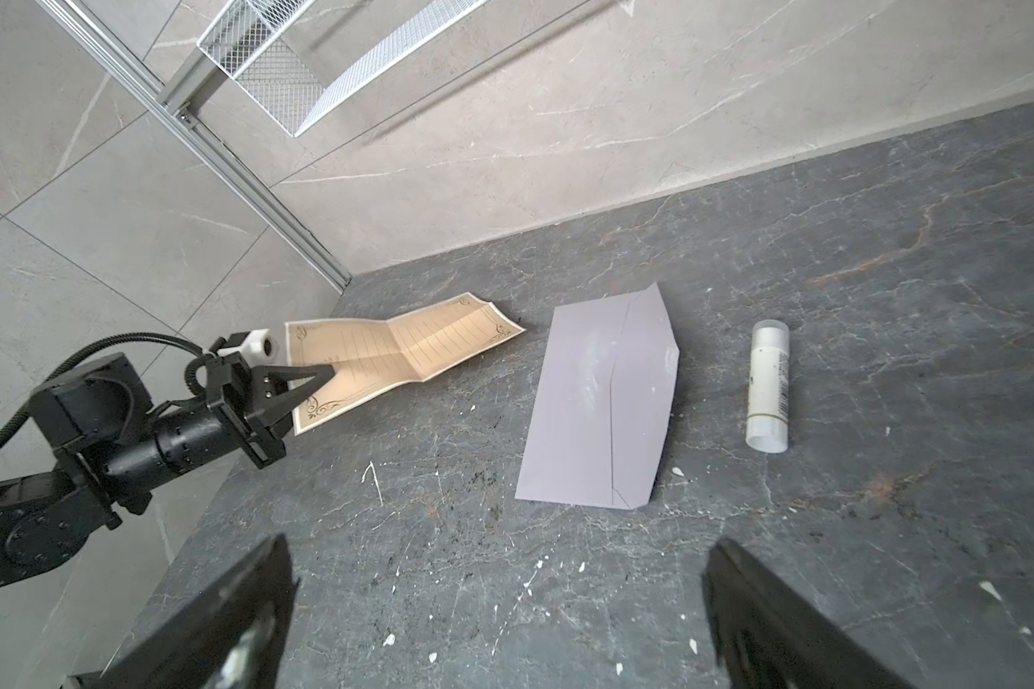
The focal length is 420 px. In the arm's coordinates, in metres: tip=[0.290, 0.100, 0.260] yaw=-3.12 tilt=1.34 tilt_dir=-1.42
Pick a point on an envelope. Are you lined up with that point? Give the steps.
Envelope: pixel (608, 376)
Spot straight below the gripper: below the picture
Offset right in the picture ≈ -0.009 m
Offset up in the picture ≈ 0.233 m
Picture right, in the arm's axes = (cos(yaw), sin(yaw)) = (cos(-3.12), sin(-3.12)) = (-1.000, -0.022)
Picture up, in the arm's axes = (-sin(yaw), cos(yaw)) = (0.022, -1.000)
Move = offset right × picture right + offset up × picture up = -0.009 × (-1.000, -0.022) + 0.233 × (0.022, -1.000) = (0.014, -0.233) m
Target = tip + move = (0.290, 0.100) + (0.014, -0.233) = (0.304, -0.133) m
Distance to move = √(0.014² + (-0.233)²) = 0.233 m
Lined up (within 0.02 m)? 0.233 ≥ 0.02, so no
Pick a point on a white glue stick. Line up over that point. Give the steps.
White glue stick: pixel (769, 335)
Spot straight below the gripper: below the picture
Offset right in the picture ≈ 0.126 m
Offset up in the picture ≈ 0.197 m
Picture right, in the arm's axes = (cos(yaw), sin(yaw)) = (cos(-3.12), sin(-3.12)) = (-1.000, -0.022)
Picture up, in the arm's axes = (-sin(yaw), cos(yaw)) = (0.022, -1.000)
Move = offset right × picture right + offset up × picture up = 0.126 × (-1.000, -0.022) + 0.197 × (0.022, -1.000) = (-0.122, -0.200) m
Target = tip + move = (0.290, 0.100) + (-0.122, -0.200) = (0.168, -0.100) m
Distance to move = √((-0.122)² + (-0.200)²) = 0.234 m
Lined up before moving (within 0.02 m)? 0.234 ≥ 0.02, so no
